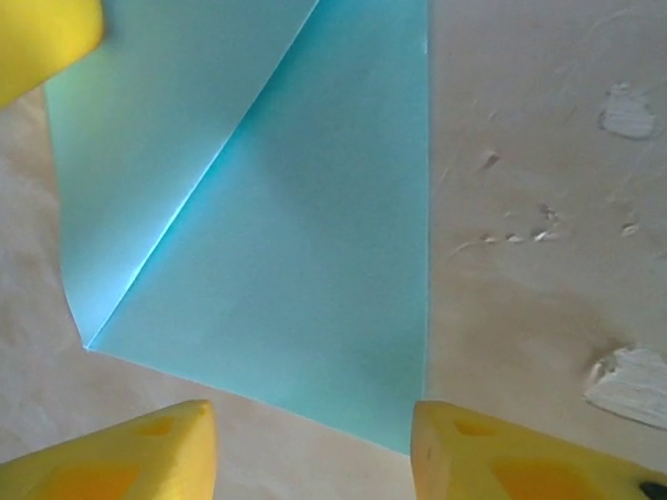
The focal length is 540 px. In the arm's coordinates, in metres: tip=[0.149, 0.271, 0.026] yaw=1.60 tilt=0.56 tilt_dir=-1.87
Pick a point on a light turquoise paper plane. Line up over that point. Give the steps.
Light turquoise paper plane: pixel (279, 294)
Spot straight below the gripper: (362, 377)
Error right in the image ≈ -0.020 m
Error up in the image ≈ 0.014 m
Image right, in the arm's axes = (cos(yaw), sin(yaw)) = (cos(1.60), sin(1.60)) = (-0.029, 1.000)
Image up, in the arm's axes = (-sin(yaw), cos(yaw)) = (-1.000, -0.029)
Move = error right · image right + error up · image up = -0.020 · (-0.029, 1.000) + 0.014 · (-1.000, -0.029) = (-0.013, -0.020) m
Goal = tip + move = (0.149, 0.271) + (-0.013, -0.020) = (0.136, 0.251) m
Distance to move = √((-0.013)² + (-0.020)²) = 0.024 m
Lined up before moving (within 0.02 m)? 0.024 ≥ 0.02, so no
